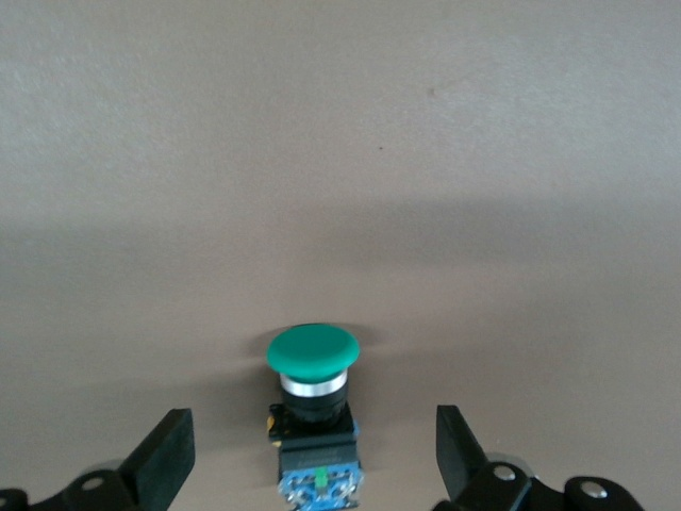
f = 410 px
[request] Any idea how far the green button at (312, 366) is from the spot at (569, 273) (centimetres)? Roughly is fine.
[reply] around 14 centimetres
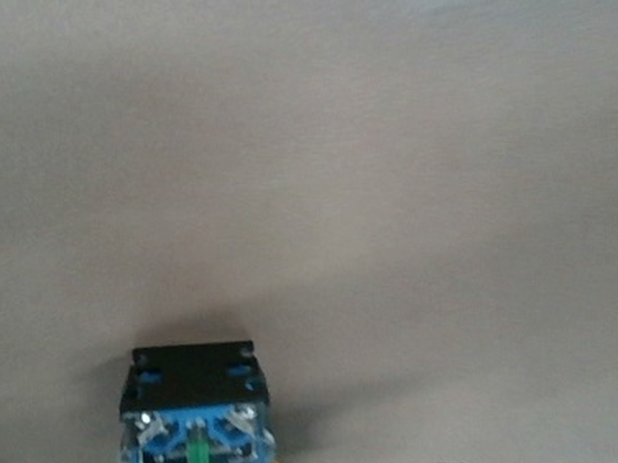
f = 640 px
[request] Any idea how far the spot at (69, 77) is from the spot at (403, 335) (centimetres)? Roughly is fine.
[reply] around 11 centimetres
